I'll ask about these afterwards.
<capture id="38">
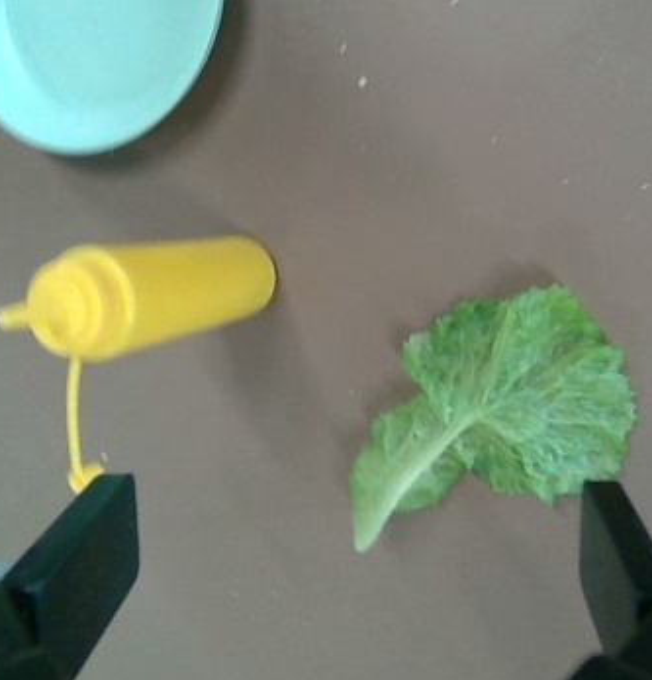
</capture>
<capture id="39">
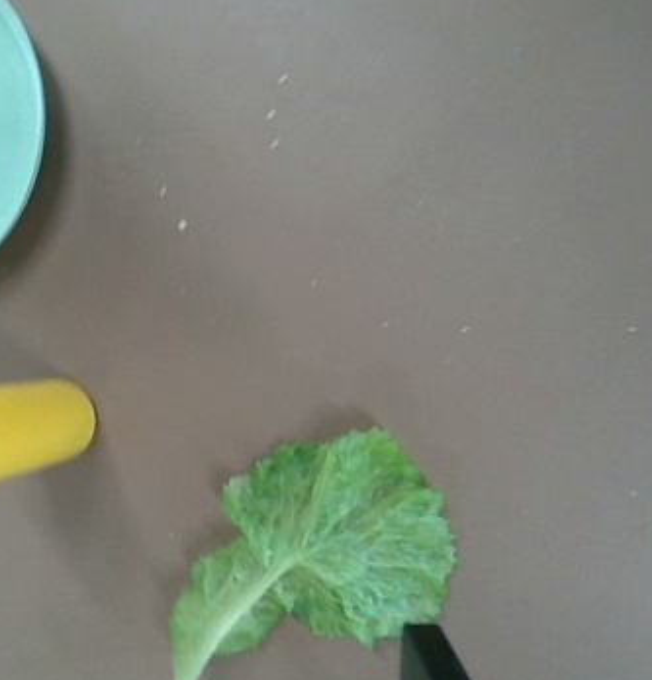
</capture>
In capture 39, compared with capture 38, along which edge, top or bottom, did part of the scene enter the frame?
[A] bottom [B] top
[B]
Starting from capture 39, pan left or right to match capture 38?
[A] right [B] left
[B]
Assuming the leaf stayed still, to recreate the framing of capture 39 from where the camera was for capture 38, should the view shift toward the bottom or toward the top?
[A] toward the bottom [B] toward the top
[B]
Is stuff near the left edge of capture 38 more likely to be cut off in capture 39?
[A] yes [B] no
[A]
